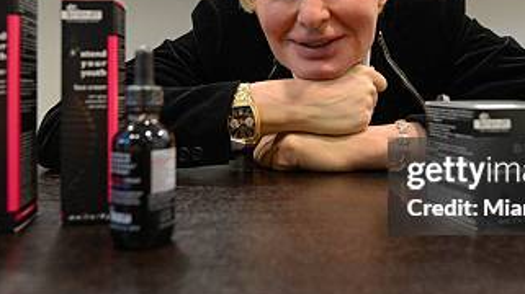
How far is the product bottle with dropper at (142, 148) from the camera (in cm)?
61.4
